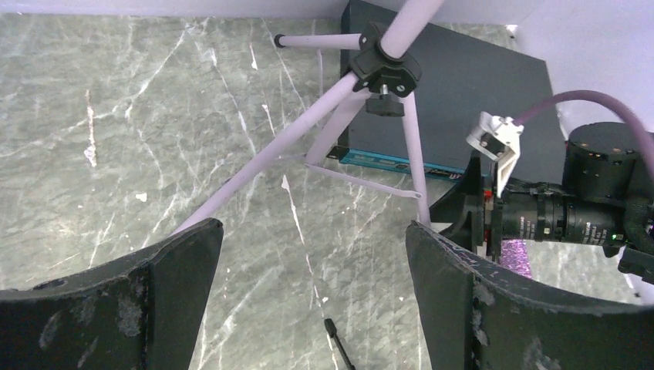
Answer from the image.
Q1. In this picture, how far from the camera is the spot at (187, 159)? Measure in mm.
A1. about 432 mm

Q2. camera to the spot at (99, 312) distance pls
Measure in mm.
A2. about 70 mm

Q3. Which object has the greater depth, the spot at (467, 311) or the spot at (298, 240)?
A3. the spot at (298, 240)

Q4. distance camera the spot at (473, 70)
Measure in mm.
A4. about 605 mm

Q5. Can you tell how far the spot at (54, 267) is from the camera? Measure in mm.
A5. about 350 mm

